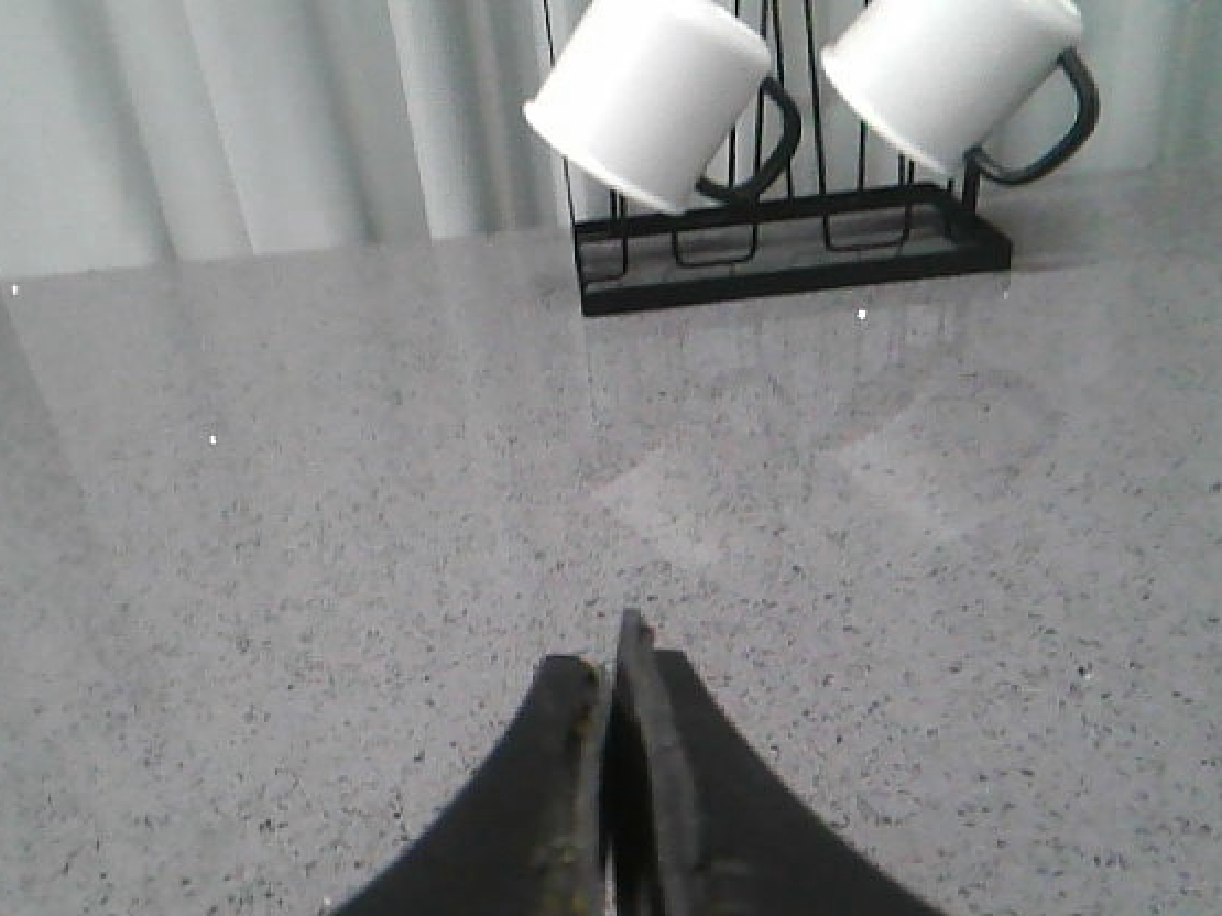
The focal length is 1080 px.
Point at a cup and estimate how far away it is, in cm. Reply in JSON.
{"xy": [930, 71], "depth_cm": 49.5}
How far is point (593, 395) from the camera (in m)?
0.482
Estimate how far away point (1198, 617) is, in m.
0.316
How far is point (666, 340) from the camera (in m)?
0.529
